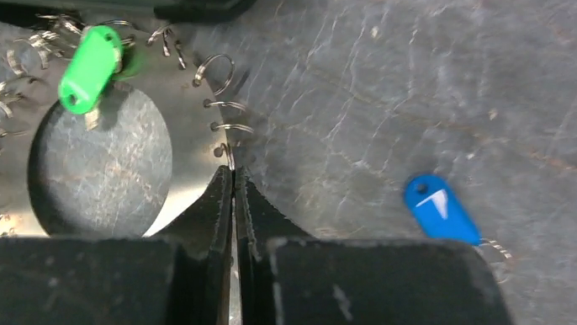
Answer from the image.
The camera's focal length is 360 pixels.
Operator: If you use the green tag at (94,63) as a reference, is the blue-headed key at (431,201) on the left or the right in the photo?
Robot: right
Operator: Please state whether the blue-headed key at (431,201) is down or up from the green tag at (94,63) in the image frame.
Robot: down
